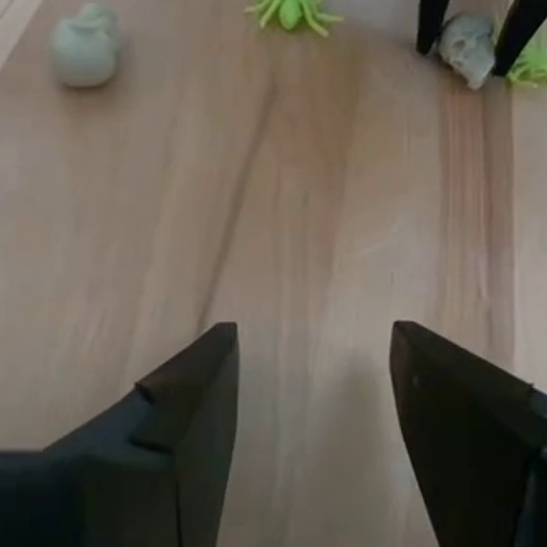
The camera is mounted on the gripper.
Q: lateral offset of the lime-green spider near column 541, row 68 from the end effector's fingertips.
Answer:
7.9 cm right
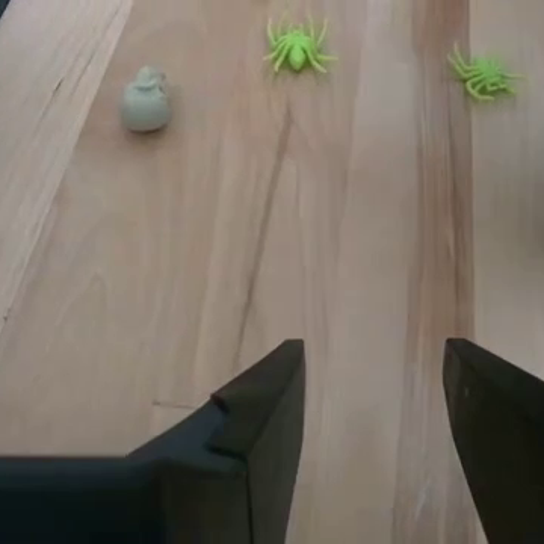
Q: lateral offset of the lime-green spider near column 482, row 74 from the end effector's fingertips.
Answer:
5.6 cm right
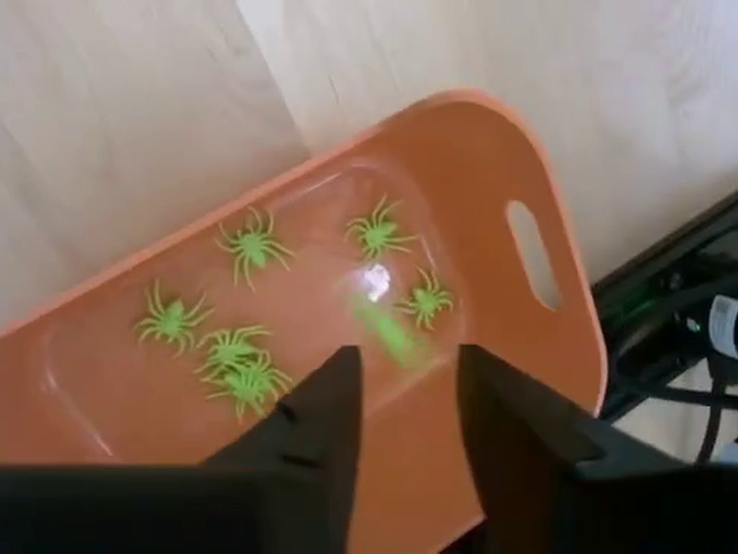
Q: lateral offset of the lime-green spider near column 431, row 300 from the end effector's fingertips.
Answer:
2.9 cm right
